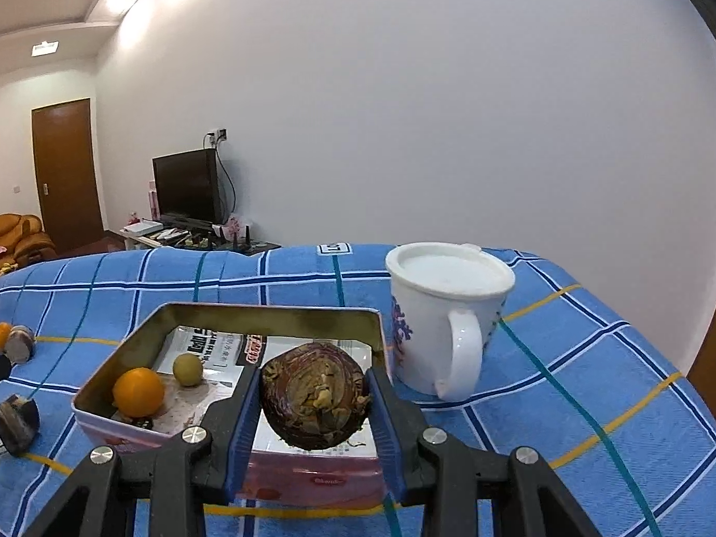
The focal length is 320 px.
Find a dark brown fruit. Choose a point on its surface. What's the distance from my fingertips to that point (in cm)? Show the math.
Where the fingertips would meet: pixel (313, 380), depth ≈ 12.9 cm
Dark brown fruit: pixel (314, 389), depth ≈ 10.1 cm
Forward = object depth - fingertip depth = 10.1 - 12.9 = -2.8 cm
Right of the fingertips ≈ 0.0 cm
Down from the fingertips ≈ -0.5 cm
Straight-line distance = sqrt(forward^2 + right^2 + down^2) = sqrt((-2.8)^2 + 0.0^2 + (-0.5)^2) = 2.8 cm
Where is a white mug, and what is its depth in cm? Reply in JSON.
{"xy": [450, 291], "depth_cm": 18.3}
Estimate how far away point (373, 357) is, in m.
0.27
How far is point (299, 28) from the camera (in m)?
1.11
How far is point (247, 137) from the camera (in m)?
1.55
